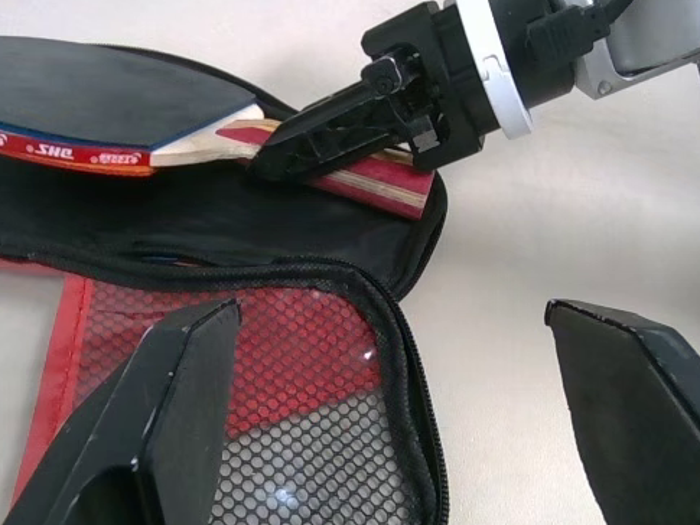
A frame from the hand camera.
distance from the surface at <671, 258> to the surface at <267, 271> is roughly 0.180 m
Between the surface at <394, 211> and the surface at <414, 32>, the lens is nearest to the surface at <414, 32>.
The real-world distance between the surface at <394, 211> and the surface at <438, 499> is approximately 0.126 m.
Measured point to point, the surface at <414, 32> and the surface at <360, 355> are 0.117 m apart.
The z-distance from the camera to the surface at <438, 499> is 0.165 m.
